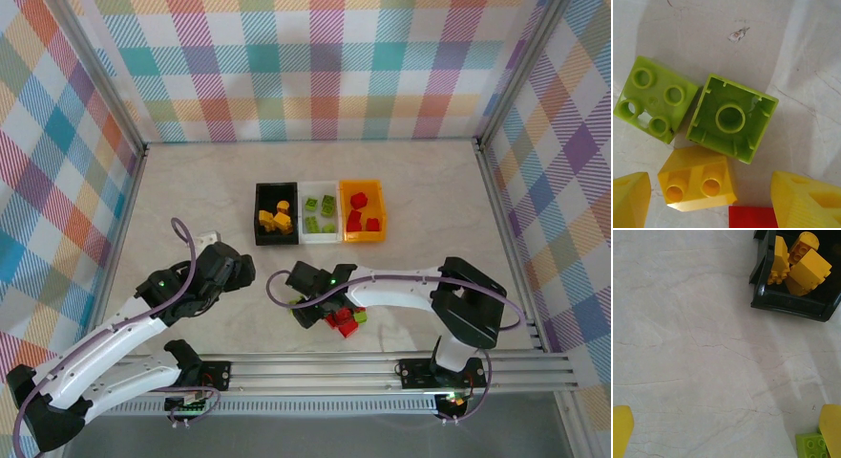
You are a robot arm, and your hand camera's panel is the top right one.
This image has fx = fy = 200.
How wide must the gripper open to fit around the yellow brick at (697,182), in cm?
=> About 3.2 cm, judging by the image.
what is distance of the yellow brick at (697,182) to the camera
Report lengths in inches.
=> About 3.4 in from the camera.
